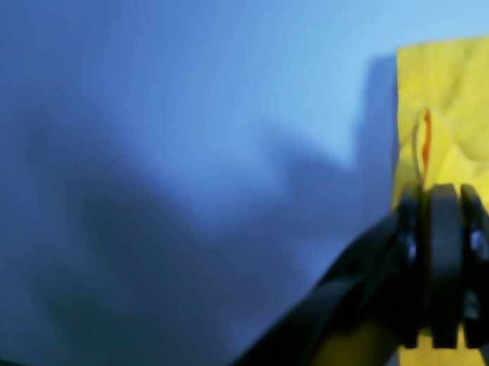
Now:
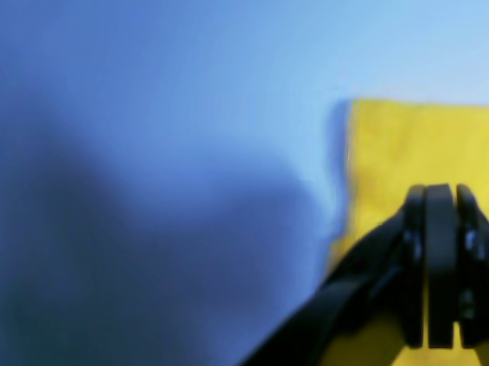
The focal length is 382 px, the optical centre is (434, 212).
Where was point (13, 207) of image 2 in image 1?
[122, 203]
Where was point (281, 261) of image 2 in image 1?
[348, 213]
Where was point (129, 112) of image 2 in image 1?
[198, 105]
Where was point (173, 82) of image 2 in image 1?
[229, 71]
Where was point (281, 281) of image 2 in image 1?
[351, 231]
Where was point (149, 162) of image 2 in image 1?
[222, 146]
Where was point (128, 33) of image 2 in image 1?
[183, 35]
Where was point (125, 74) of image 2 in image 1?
[188, 72]
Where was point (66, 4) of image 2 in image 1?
[128, 21]
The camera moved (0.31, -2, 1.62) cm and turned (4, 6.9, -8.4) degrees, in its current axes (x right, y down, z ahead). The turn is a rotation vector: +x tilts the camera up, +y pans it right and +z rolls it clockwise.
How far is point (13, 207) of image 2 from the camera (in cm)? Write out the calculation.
Same point in image 1: (122, 203)
Lens distortion: too large to triangulate
Depth by eye: about 22.3 cm
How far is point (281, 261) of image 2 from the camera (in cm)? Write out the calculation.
Same point in image 1: (348, 213)
Lens distortion: small
Without the rotation = (348, 213) rotated by (-4, -6.9, 8.4) degrees = (297, 224)
Shift in y = 224 - 261 = -37 px
Pixels from centre = 224 - 212 = 12 px
Depth = (focal length * move down - pixels from centre * move ahead) / shift = (382 * (-2) - 12 * 1.62) / (-37) = (-764 - 19.44) / (-37) = -783.44 / (-37) = 21.2 cm
